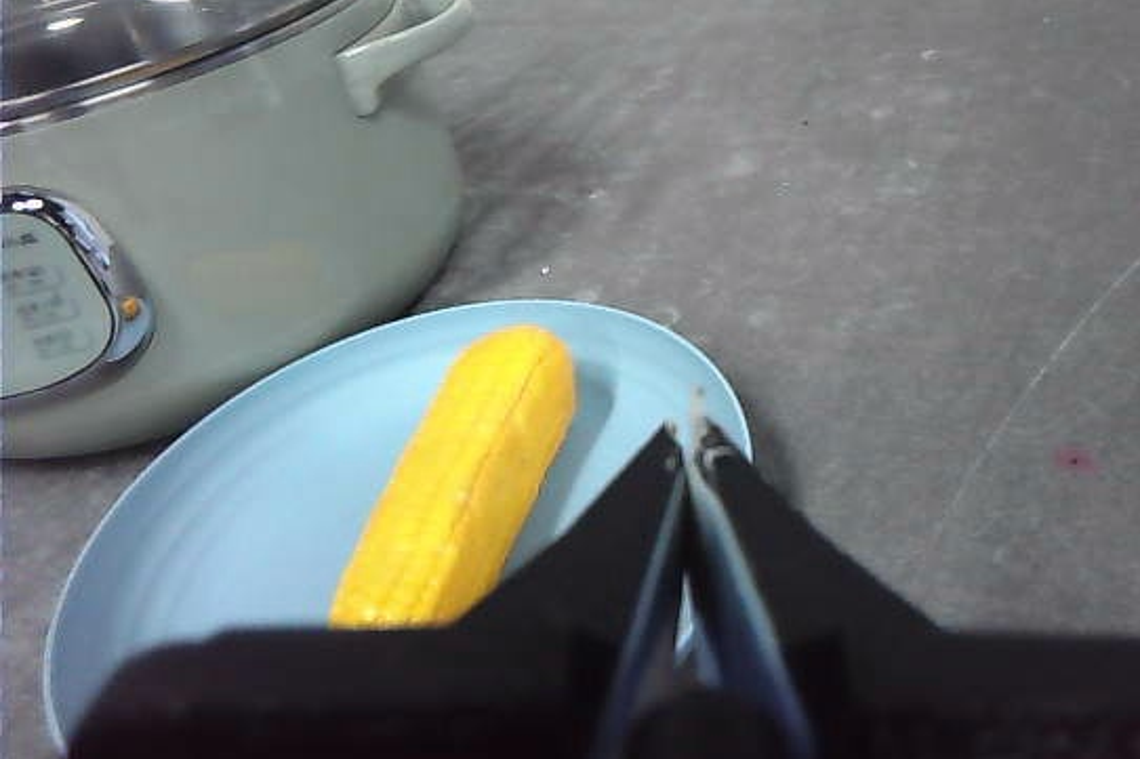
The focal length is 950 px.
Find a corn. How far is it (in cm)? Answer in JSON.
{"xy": [465, 474], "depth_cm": 26.6}
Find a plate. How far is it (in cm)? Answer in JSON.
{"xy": [192, 549], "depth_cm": 30.1}
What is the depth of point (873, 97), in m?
0.54
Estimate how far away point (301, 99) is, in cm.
33.2
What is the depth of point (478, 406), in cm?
28.8
